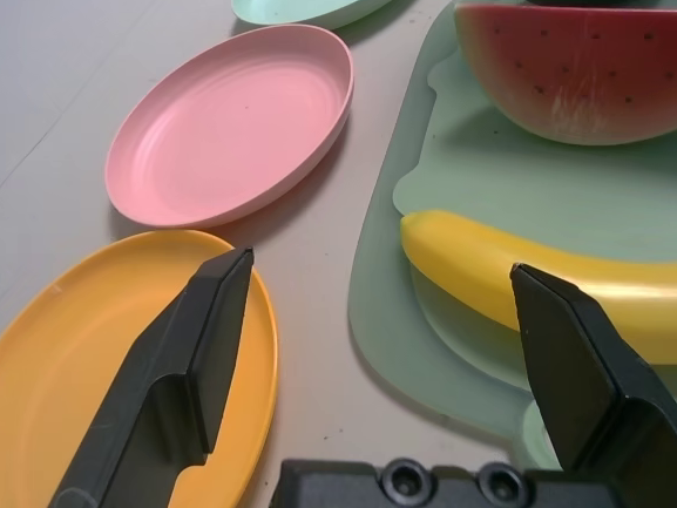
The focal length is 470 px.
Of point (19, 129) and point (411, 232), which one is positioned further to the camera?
point (19, 129)

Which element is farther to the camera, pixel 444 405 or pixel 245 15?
pixel 245 15

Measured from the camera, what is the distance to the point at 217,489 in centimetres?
19.2

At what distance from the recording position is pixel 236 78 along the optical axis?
14.46 inches

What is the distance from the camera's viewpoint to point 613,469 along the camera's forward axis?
0.273 feet

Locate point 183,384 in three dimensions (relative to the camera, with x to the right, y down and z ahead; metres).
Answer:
(-0.026, 0.022, 0.079)

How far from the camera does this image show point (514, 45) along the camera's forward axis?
204 millimetres

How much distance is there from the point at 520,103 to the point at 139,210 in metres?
0.236

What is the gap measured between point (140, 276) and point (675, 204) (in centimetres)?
27.5

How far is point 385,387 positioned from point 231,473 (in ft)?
0.241

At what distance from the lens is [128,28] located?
1.703ft

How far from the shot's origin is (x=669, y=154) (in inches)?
8.25

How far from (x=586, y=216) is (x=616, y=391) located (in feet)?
0.493

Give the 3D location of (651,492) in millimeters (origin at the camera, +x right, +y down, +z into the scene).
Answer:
(51, 39, 75)

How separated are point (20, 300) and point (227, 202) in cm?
16.5

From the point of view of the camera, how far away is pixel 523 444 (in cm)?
16.2

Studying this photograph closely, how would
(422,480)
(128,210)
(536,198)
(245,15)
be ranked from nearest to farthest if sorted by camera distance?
(422,480), (536,198), (128,210), (245,15)

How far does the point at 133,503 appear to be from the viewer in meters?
0.069

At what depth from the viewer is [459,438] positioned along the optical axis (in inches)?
6.86

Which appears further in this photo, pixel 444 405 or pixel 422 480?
pixel 444 405

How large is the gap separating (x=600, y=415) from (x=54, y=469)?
0.806ft

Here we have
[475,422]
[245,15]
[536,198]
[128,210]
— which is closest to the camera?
[475,422]

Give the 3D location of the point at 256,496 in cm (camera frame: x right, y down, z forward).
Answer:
(-3.4, 9.9, 19.0)
